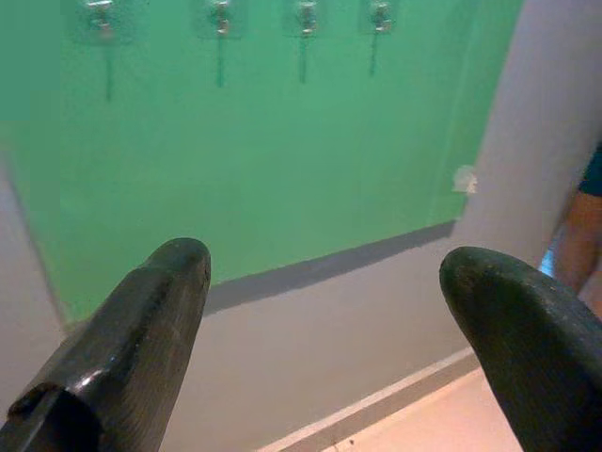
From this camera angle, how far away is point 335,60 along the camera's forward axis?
1.333 feet

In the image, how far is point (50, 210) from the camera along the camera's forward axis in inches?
13.57

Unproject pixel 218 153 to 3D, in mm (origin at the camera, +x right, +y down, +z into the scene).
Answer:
(-87, -74, 393)

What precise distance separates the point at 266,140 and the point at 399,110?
0.179 m

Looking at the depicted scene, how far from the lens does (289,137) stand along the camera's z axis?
42.3 centimetres

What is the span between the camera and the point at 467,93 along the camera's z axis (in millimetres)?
519

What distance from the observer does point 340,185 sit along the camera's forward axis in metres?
0.490

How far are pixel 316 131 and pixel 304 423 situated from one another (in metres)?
0.629

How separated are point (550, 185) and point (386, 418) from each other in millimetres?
627

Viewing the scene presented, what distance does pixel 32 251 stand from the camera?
1.192 ft

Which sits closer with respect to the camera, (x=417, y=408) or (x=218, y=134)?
(x=218, y=134)

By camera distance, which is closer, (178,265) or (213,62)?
(178,265)

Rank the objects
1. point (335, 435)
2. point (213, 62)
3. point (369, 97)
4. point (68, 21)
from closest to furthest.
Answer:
point (68, 21)
point (213, 62)
point (369, 97)
point (335, 435)

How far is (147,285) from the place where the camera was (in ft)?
0.234

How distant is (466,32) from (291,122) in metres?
0.252

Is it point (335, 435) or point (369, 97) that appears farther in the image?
point (335, 435)

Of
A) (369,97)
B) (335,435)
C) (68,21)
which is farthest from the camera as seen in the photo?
(335,435)

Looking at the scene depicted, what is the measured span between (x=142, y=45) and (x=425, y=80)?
1.072 ft

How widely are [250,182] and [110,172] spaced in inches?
5.52

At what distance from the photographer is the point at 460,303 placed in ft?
0.300

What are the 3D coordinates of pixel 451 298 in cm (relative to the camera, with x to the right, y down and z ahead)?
(3.7, 1.8, 9.6)

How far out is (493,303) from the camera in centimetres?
8.0

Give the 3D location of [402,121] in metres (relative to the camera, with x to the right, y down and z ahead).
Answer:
(0.126, -0.131, 0.488)
